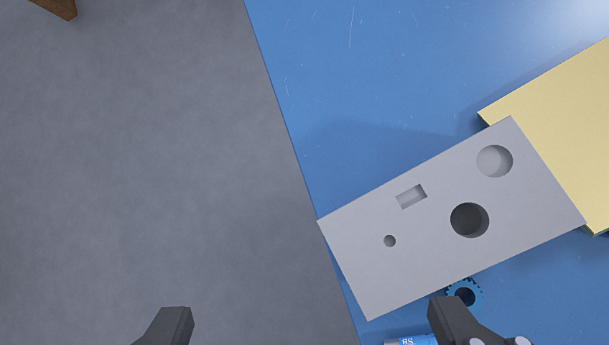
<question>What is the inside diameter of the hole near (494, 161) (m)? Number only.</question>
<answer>0.018</answer>
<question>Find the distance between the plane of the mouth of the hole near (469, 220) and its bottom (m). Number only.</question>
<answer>0.021</answer>
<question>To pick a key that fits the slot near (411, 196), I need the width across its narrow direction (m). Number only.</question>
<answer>0.009</answer>
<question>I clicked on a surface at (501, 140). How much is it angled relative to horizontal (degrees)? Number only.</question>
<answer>0</answer>
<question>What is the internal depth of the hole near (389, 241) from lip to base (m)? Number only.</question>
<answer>0.004</answer>
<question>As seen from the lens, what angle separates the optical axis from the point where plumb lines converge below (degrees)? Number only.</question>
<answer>19</answer>
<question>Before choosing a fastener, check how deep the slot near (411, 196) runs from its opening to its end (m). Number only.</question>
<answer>0.003</answer>
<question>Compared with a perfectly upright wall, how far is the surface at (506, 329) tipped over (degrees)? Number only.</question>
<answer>90</answer>
